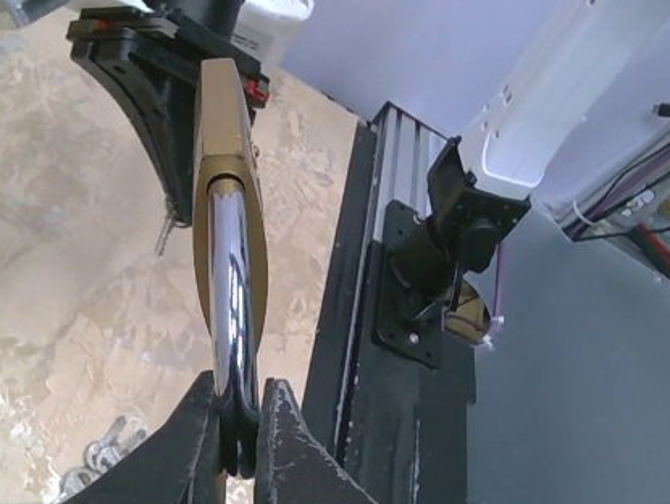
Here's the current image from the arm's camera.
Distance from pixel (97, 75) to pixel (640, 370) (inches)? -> 27.1 in
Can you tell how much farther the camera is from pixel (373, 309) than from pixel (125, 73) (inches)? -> 10.0 in
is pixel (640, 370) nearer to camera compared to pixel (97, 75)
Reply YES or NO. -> NO
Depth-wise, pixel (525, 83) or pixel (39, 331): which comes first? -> Pixel (39, 331)
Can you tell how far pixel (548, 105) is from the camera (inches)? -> 18.1 in
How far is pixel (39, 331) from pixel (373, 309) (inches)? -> 11.5 in
